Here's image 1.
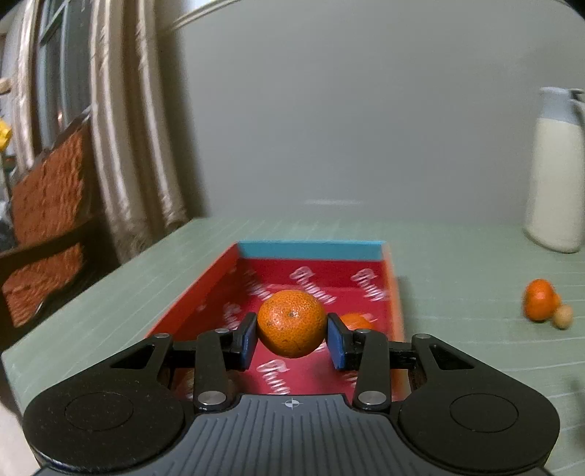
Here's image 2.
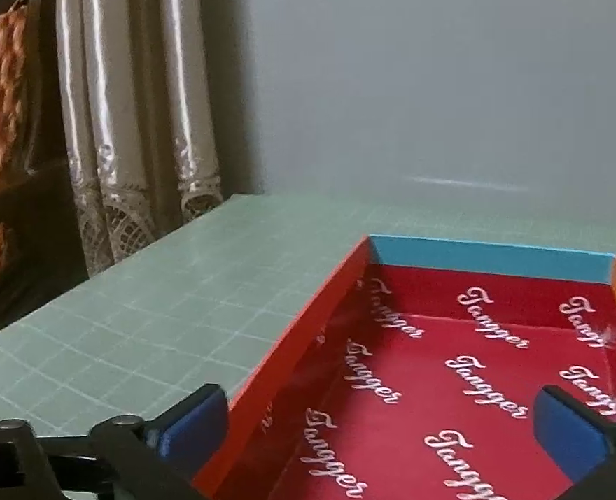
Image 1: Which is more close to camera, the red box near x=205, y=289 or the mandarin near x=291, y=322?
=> The mandarin.
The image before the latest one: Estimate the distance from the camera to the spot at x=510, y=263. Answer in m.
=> ~0.306 m.
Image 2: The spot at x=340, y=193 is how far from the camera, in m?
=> ~0.708 m.
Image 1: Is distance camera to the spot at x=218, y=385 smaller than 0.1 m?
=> Yes.
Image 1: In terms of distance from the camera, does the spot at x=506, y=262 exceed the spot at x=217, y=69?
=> No.
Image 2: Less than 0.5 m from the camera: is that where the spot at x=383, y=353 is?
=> Yes.
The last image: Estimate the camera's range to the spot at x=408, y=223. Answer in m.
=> ~0.559 m.
